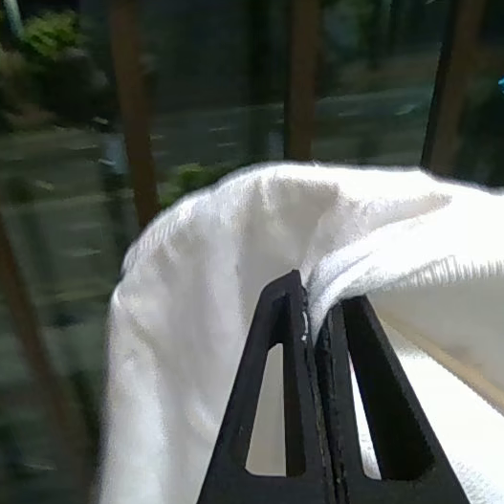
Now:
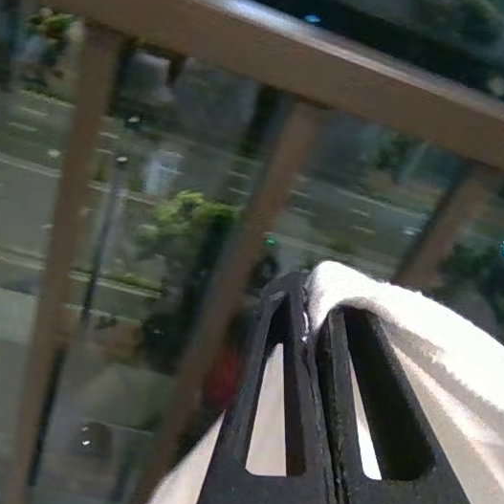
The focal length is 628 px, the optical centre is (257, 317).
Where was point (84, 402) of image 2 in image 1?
[96, 363]
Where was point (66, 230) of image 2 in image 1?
out of view
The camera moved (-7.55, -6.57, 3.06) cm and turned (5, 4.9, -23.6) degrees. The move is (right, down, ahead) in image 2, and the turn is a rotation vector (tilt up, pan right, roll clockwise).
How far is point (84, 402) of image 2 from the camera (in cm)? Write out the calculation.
In image 1: (96, 363)
Lens distortion: small
Without the rotation = (96, 363) rotated by (-5, -4.9, 23.6) degrees = (21, 337)
Parallax in y = 337 - 402 = -65 px
Pixels from centre = 337 - 317 = 20 px
Depth = (focal length · move down - pixels from centre · move ahead) / parallax = (628 · (-6.57) - 20 · 3.06) / (-65) = (-4125.96 - 61.2) / (-65) = -4187.16 / (-65) = 64.4 cm
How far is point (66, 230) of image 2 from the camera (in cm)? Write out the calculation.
In image 1: out of view, so can't triangulate
Depth by eye ≈ 50.5 cm
